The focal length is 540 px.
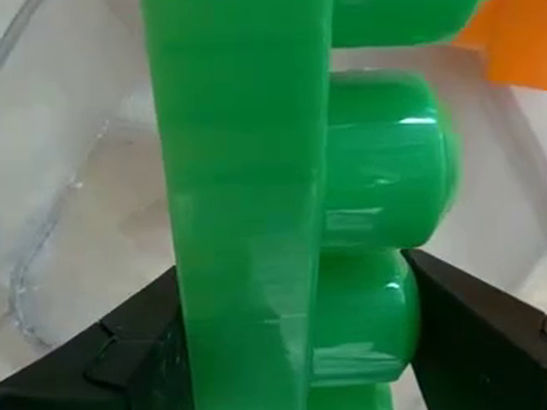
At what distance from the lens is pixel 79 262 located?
0.575 ft

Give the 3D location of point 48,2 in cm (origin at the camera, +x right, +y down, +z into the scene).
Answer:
(-6.8, -6.1, 15.9)

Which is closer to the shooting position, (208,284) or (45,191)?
(208,284)

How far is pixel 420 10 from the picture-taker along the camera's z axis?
0.215ft

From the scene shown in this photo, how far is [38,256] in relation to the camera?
17.4cm

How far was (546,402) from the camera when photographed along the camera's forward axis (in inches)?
2.41

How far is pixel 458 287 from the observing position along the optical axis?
0.087m

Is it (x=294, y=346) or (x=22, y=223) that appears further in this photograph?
(x=22, y=223)

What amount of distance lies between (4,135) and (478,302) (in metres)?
0.147

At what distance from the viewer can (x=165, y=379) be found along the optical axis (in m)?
0.073

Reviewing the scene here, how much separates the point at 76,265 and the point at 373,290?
12.0cm

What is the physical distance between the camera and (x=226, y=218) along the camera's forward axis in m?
0.068

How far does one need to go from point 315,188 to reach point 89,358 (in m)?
0.034

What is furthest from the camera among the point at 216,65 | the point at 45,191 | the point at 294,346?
the point at 45,191

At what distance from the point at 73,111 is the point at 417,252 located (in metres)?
0.116

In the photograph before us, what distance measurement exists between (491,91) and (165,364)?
148 mm

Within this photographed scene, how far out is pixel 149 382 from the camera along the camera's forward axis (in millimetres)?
66

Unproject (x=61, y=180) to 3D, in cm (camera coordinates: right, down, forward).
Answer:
(-6.7, -0.8, 17.0)

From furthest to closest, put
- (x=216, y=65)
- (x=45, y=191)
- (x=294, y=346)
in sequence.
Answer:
(x=45, y=191)
(x=294, y=346)
(x=216, y=65)

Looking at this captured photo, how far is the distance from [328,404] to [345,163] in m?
0.048

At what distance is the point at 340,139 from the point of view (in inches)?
2.89

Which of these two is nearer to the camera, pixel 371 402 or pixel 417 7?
pixel 417 7

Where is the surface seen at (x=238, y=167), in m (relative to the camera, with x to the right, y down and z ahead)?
(-0.004, -0.005, 0.064)
